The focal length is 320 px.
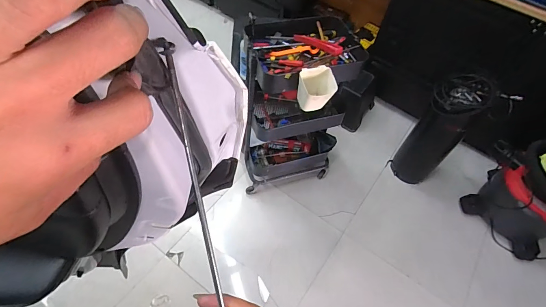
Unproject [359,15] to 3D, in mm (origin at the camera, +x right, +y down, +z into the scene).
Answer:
(615, -985, 2274)

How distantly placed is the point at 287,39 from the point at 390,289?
1193mm

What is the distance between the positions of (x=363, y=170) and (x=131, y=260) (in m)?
1.30

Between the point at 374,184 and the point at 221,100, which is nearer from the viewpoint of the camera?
the point at 221,100

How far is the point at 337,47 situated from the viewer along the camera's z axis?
46.45 inches

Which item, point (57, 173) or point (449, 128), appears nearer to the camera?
point (57, 173)

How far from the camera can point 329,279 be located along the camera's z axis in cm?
145.5

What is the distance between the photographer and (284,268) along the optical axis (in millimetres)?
1484

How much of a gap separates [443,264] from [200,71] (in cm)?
166.6

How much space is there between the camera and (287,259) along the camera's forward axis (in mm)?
1501

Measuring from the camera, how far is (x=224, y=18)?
2626mm

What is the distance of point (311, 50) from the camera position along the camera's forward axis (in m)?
1.25

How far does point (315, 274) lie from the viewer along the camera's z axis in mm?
1465

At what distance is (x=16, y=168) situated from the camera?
10.7 centimetres

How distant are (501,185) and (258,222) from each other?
1.18 metres

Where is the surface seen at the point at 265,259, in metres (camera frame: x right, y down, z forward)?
(-0.036, 0.504, 1.513)

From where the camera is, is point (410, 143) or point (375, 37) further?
point (375, 37)

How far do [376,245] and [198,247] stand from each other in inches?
34.30

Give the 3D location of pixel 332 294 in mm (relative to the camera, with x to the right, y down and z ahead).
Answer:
(262, 626, 1416)

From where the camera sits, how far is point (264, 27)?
1.27 m

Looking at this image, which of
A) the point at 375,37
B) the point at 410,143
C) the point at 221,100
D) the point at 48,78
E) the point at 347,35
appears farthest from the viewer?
the point at 375,37

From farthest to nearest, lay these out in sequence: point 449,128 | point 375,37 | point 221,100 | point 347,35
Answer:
point 375,37, point 449,128, point 347,35, point 221,100
